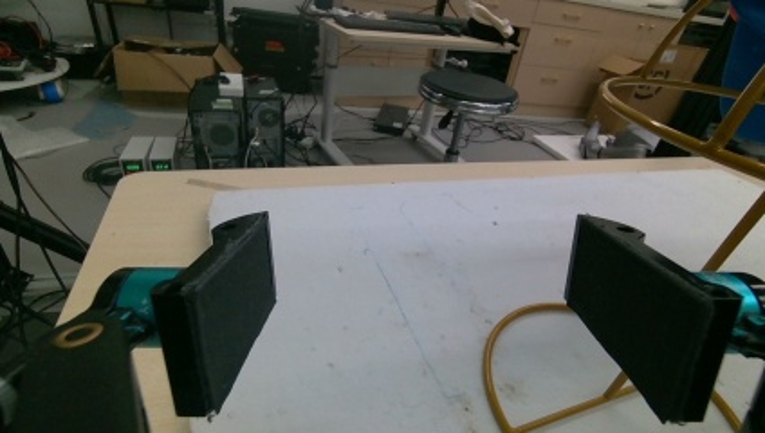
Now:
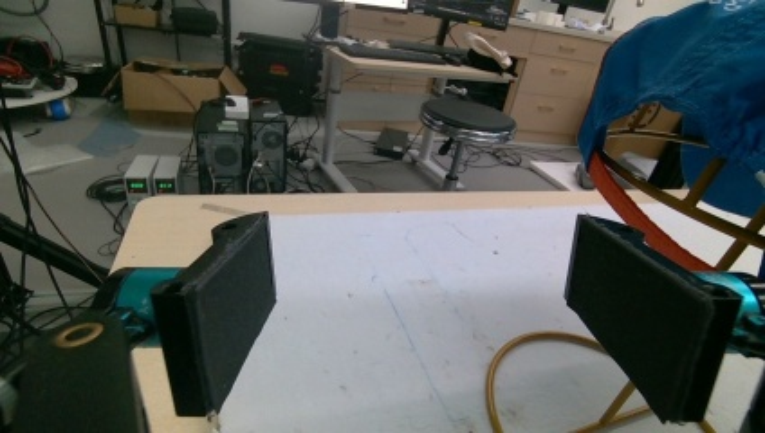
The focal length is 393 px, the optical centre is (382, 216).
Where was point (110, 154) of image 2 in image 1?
[106, 136]
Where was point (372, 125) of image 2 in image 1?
[371, 101]
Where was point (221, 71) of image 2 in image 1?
[215, 48]
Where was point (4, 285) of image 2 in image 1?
[3, 269]
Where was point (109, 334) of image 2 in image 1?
on the gripper
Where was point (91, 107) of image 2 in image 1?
[84, 89]
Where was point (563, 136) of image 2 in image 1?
[567, 108]
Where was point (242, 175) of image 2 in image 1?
[239, 155]
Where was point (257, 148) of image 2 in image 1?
[253, 127]
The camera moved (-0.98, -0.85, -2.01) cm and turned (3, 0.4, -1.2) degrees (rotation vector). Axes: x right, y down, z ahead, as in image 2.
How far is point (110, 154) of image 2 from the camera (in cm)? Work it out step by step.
In image 1: (106, 136)
Lens distortion: small
Corrected for the turn = (106, 136) rotated by (-3, -0.4, 1.2) degrees = (106, 151)
Parallax in x = 106 − 110 = -4 px, too small to triangulate
Estimated depth ≈ 192.2 cm
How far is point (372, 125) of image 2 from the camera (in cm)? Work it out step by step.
In image 1: (371, 101)
Lens distortion: small
Corrected for the turn = (371, 101) rotated by (-3, -0.4, 1.2) degrees = (371, 123)
Parallax in y = 123 − 125 = -2 px, too small to triangulate
Estimated depth ≈ 269.2 cm
